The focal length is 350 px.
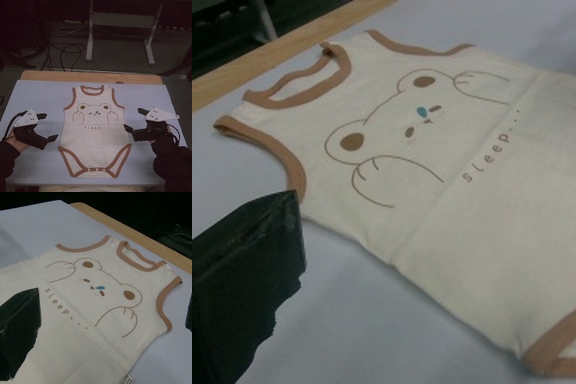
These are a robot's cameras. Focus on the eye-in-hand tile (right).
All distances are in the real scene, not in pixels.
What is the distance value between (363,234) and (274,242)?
16.9 centimetres

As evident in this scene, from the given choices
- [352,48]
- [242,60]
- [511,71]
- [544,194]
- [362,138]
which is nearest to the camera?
[544,194]

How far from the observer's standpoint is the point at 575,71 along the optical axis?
1.132ft

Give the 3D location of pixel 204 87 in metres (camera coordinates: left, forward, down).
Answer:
(0.211, 0.453, -0.125)

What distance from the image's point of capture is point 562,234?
220mm

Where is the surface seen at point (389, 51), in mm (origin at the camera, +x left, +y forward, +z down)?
(-8, 411, -164)

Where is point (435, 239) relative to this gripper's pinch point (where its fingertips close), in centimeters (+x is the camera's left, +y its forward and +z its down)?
(-0.7, 12.4, 2.5)

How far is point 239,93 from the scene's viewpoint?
0.392m

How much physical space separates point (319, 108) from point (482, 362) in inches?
10.67

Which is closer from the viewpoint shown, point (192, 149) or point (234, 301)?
point (234, 301)

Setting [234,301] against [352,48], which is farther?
[352,48]

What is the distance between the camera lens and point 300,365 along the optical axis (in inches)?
7.77

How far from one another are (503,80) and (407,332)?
269 millimetres

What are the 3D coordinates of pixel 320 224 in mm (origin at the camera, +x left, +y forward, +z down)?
(44, 258, 23)

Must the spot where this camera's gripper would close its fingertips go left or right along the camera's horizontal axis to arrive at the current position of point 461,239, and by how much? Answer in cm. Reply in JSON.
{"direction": "right", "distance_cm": 2.4}

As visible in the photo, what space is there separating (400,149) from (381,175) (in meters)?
0.033

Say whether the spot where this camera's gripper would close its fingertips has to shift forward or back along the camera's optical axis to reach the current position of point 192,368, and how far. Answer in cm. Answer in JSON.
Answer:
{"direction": "back", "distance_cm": 4.7}

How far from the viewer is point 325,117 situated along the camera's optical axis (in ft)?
1.123

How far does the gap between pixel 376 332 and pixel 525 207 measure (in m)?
0.132

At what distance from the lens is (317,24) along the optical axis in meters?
0.537

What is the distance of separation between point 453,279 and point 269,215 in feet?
0.518

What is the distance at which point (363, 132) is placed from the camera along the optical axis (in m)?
0.320

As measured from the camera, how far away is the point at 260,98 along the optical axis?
0.367m

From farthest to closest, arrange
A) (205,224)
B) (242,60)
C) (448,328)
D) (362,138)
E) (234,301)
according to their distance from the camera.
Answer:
(242,60) > (362,138) > (205,224) > (448,328) > (234,301)

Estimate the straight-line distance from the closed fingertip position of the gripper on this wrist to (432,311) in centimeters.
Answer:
11.2

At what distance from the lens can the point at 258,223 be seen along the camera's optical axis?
0.251ft

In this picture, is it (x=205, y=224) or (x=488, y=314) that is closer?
(x=488, y=314)
